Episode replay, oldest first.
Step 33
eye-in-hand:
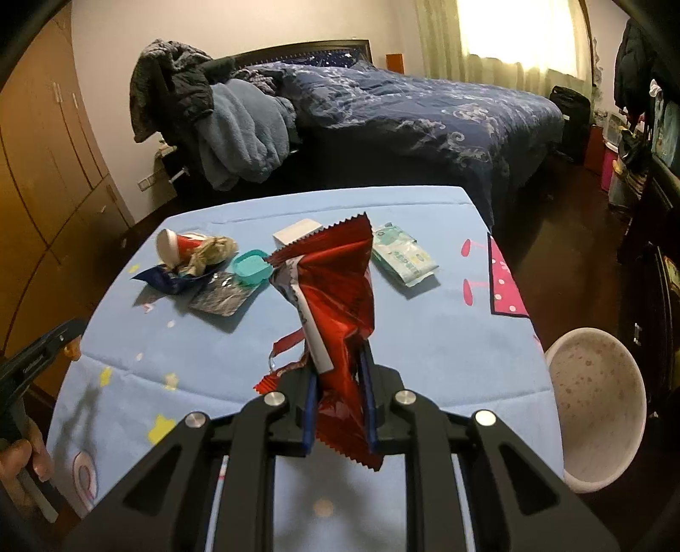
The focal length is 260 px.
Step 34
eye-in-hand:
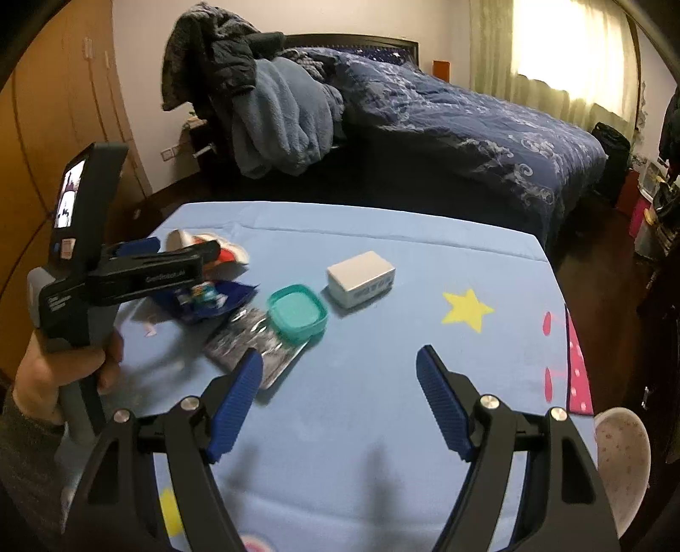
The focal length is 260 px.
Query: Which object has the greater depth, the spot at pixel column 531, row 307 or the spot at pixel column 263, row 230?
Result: the spot at pixel column 263, row 230
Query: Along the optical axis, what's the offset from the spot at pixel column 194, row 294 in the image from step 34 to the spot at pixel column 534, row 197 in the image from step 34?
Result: ~0.157 meters
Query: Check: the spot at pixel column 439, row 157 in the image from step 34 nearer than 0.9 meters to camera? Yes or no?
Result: yes
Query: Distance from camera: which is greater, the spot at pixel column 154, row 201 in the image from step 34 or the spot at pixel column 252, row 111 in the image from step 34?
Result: the spot at pixel column 154, row 201 in the image from step 34
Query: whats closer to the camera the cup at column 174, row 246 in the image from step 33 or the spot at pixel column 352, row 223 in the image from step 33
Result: the spot at pixel column 352, row 223 in the image from step 33
